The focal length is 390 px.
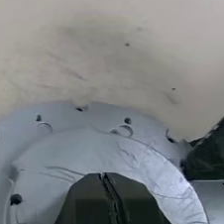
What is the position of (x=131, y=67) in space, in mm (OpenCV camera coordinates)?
(9, -22, 199)

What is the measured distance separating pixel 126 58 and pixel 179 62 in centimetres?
3.1

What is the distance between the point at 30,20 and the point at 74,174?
4.33 inches

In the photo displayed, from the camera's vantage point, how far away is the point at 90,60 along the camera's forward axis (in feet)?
0.629

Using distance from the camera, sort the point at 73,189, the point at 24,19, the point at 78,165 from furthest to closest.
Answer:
the point at 24,19 → the point at 78,165 → the point at 73,189

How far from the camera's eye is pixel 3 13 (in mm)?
190

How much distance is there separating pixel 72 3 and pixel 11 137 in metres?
0.121

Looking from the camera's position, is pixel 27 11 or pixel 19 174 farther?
pixel 27 11

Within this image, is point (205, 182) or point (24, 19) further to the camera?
point (24, 19)

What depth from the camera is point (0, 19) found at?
0.612 ft

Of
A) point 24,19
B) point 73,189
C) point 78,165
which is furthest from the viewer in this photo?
point 24,19

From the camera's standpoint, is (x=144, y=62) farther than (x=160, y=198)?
Yes

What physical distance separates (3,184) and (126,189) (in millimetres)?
39

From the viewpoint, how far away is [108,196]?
0.077 meters

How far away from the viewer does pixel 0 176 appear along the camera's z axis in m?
0.103

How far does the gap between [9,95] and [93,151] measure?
0.059 m

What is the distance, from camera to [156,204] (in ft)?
0.240

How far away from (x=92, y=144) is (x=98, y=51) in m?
0.089

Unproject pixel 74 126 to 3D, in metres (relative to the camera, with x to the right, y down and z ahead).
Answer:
(-0.012, 0.005, 0.124)

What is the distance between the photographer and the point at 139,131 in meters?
0.130

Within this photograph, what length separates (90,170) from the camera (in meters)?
0.111

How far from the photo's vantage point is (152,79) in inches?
7.79

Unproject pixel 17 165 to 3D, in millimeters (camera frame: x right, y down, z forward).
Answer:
(-26, 15, 105)
